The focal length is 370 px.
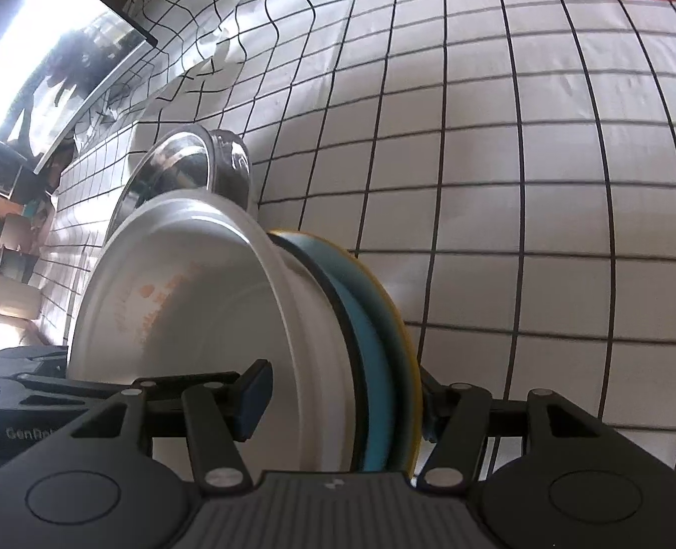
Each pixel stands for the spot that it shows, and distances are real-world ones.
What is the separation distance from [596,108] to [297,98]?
23.7 centimetres

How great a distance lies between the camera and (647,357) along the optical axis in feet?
0.40

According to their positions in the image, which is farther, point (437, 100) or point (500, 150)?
point (437, 100)

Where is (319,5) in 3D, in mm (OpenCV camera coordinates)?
(-19, -286, 318)

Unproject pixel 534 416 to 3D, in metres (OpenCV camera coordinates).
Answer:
(0.044, 0.032, 0.071)

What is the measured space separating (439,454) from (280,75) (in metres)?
0.36

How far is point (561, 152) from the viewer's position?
16.8 centimetres

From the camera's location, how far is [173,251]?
0.14 meters

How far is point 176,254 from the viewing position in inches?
5.65

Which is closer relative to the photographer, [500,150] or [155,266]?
[155,266]

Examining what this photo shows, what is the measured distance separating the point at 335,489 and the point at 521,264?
154 millimetres

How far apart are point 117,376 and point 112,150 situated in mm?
423

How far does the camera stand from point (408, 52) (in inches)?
9.61

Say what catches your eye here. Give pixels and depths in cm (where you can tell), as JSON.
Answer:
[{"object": "yellow plate", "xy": [406, 353]}, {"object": "white bowl", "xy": [210, 323], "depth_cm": 16.1}]

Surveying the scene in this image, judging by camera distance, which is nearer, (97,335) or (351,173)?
(97,335)

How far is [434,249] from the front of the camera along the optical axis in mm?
198

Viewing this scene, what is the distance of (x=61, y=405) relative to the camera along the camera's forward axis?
0.10 meters

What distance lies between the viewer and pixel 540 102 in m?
0.18
